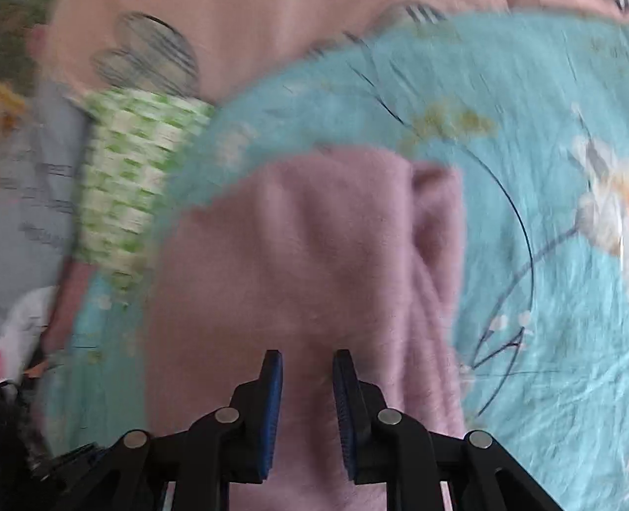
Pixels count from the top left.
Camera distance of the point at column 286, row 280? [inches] ~6.0 inches
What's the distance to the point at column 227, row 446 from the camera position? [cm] ~6.8 centimeters
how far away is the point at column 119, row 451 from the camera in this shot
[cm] ~5.6 centimeters
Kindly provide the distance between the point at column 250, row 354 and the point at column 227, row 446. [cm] ~7.6 centimeters
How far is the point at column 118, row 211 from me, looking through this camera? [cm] ~40.7 centimeters
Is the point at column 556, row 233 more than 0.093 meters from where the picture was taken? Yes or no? yes
